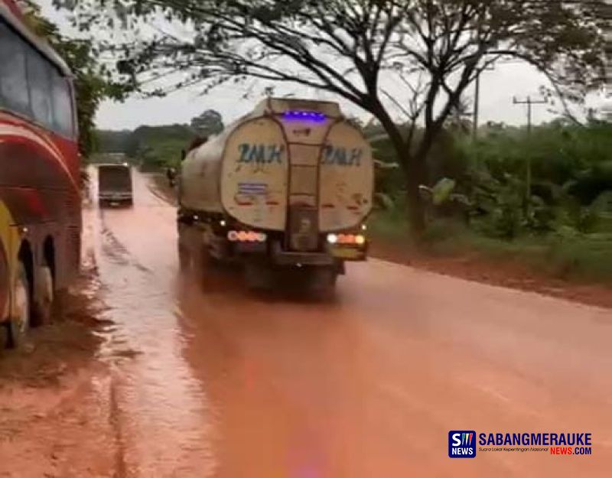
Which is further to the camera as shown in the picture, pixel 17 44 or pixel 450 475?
pixel 17 44

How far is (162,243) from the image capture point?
28.4m

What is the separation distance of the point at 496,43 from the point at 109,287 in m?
11.1

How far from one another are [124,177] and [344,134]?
130 feet

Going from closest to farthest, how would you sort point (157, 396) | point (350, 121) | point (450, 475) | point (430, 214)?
point (450, 475) < point (157, 396) < point (350, 121) < point (430, 214)

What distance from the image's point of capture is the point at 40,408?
316 inches

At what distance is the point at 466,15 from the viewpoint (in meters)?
23.1

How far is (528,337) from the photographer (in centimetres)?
1198

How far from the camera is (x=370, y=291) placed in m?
17.3

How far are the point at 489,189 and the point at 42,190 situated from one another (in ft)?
74.8

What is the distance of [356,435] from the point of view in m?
7.22

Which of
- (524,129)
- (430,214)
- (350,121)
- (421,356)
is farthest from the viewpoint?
(524,129)

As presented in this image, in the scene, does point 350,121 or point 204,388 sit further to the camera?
point 350,121

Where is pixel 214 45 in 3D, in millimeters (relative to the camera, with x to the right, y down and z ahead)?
(-2161, -4575, 23641)

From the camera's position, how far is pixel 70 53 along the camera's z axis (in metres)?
23.8

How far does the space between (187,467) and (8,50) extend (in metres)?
4.88

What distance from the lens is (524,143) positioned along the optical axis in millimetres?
36469

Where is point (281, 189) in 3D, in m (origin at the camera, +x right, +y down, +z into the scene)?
(-0.37, -0.77, 15.54)

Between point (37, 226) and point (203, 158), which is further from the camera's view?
point (203, 158)

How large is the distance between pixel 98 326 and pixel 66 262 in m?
1.19

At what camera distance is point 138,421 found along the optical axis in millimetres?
7680

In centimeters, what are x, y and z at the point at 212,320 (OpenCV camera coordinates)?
(-125, 108, 1330)

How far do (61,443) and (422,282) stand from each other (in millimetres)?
13021
